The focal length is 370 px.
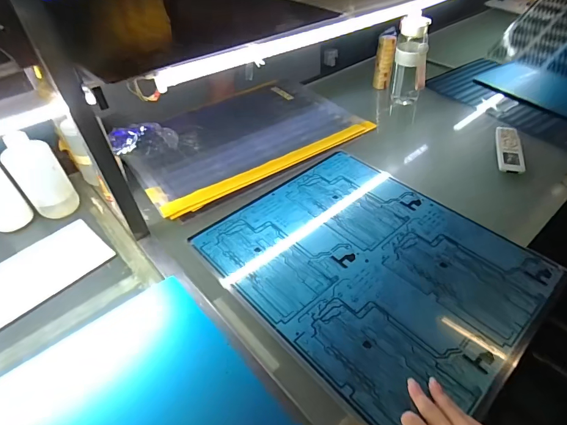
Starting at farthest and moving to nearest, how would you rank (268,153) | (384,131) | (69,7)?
(69,7), (384,131), (268,153)

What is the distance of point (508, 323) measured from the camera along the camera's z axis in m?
0.524

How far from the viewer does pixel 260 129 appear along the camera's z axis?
3.293ft

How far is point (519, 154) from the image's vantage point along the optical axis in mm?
793

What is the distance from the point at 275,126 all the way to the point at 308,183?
0.882 ft

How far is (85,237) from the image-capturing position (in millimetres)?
719

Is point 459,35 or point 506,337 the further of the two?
point 459,35

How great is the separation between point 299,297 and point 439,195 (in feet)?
4.338

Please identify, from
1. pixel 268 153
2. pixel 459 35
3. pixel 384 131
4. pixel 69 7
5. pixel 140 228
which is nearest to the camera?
pixel 140 228

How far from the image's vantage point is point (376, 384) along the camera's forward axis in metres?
0.478

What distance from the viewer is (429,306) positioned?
0.555m

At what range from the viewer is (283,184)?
0.798m

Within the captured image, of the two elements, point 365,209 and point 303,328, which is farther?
point 365,209

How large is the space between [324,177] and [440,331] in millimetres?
403

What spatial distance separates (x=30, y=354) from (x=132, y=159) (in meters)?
0.450

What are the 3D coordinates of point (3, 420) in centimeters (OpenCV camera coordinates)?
(-44.0, 32.9, 62.4)

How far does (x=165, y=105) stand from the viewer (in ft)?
5.744

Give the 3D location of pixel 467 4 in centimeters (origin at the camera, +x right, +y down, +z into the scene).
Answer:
(88.5, -99.9, 169.9)

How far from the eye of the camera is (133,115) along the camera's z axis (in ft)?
5.782

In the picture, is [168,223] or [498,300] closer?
[498,300]

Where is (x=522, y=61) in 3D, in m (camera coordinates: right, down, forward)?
(0.700, -0.442, 1.025)

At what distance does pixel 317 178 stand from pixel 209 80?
113.7cm

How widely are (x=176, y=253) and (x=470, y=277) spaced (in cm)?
51.1
